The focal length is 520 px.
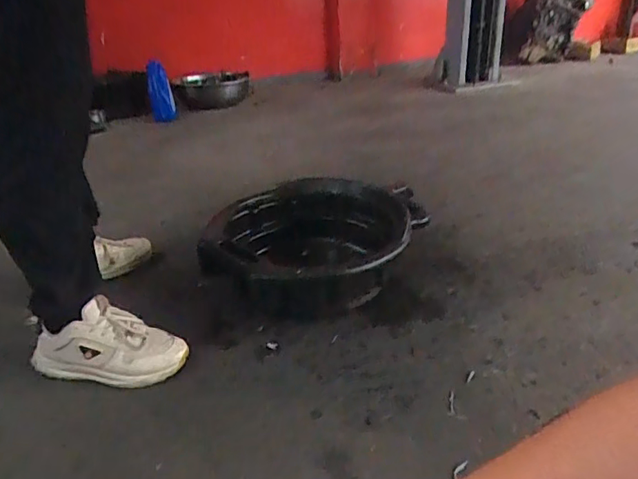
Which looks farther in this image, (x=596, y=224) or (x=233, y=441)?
(x=596, y=224)

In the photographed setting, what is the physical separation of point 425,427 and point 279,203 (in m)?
0.702

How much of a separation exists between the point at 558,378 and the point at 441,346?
0.663ft

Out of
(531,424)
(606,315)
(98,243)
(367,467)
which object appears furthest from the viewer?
(98,243)

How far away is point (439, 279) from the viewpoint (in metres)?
1.200

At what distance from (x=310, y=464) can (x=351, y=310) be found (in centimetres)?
40.1

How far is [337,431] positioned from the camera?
0.804 meters

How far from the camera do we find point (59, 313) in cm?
89.5

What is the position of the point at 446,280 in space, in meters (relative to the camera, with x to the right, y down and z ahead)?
(0.295, 0.095, 1.200)

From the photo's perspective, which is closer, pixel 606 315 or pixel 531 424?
pixel 531 424

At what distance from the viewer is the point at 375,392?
2.883ft

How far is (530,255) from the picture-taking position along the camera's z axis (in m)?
1.284

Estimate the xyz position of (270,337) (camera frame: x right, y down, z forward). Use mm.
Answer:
(-94, 191, 1007)

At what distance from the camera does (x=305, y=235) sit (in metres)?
1.361

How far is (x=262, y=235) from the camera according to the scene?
134.1 centimetres

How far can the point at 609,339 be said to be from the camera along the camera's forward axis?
994 mm

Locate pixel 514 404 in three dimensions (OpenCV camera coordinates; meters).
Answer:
(0.318, 0.267, 0.843)

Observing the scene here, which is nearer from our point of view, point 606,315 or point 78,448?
point 78,448

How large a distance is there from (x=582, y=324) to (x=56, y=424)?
3.226ft

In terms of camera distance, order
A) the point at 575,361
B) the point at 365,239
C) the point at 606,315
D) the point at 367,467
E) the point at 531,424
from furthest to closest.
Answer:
the point at 365,239
the point at 606,315
the point at 575,361
the point at 531,424
the point at 367,467

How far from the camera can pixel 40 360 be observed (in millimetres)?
937

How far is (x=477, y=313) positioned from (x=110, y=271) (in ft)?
2.743

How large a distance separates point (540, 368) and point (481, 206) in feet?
2.413
